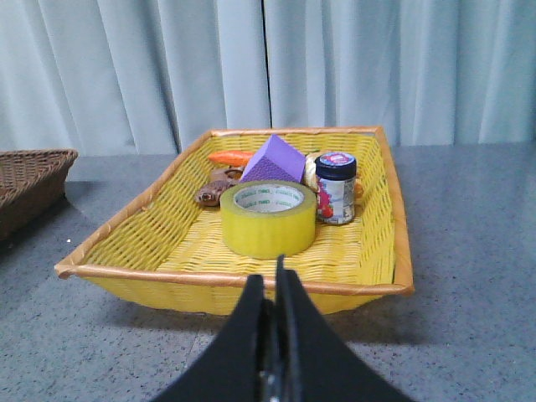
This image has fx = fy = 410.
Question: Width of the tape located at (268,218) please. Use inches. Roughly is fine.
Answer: 4 inches

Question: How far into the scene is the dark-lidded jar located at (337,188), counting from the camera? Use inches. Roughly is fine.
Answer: 19 inches

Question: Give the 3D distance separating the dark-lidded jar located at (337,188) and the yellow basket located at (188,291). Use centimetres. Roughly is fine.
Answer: 22 centimetres

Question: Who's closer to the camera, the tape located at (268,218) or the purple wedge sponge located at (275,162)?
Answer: the tape

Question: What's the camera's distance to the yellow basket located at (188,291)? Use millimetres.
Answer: 343 millimetres

